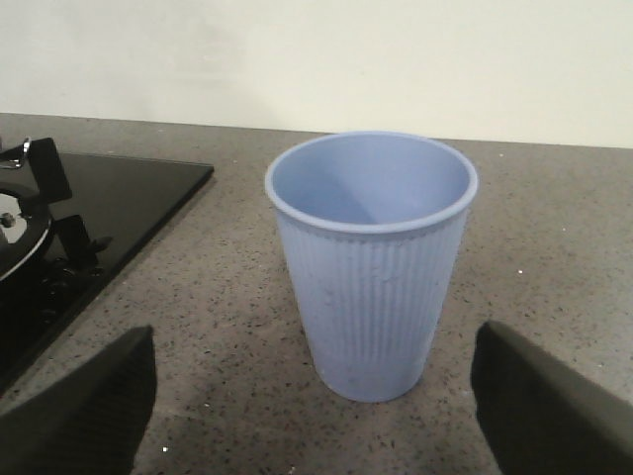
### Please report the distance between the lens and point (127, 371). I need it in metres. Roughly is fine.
approx. 0.09 metres

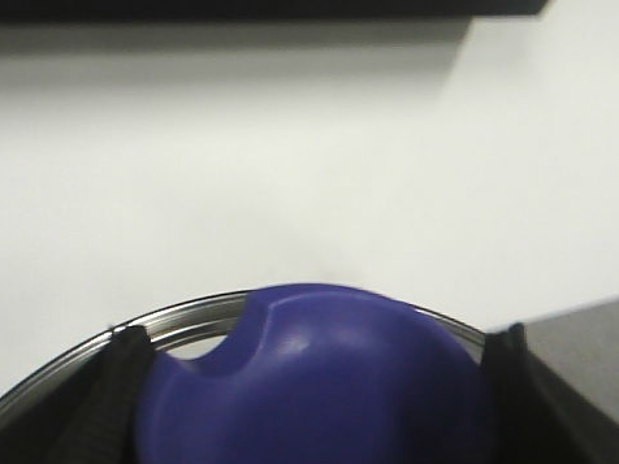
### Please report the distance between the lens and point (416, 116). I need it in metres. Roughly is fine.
approx. 0.47 metres

